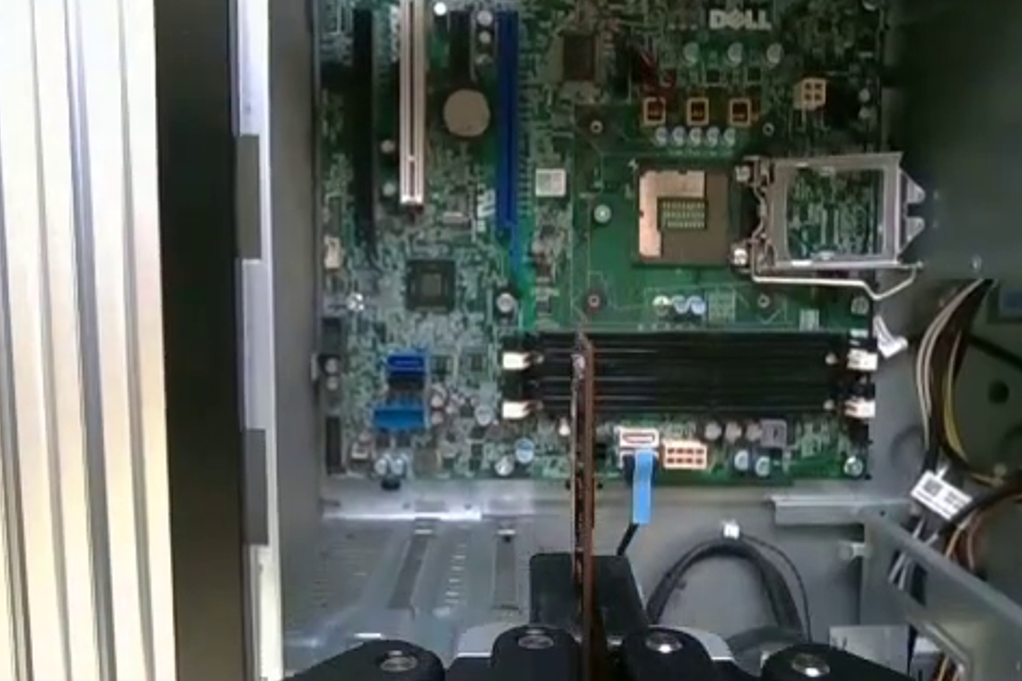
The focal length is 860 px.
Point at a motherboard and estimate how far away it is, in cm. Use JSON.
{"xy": [569, 150], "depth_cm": 36.8}
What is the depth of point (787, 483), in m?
0.39
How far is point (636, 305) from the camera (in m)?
0.38
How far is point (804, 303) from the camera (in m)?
0.38
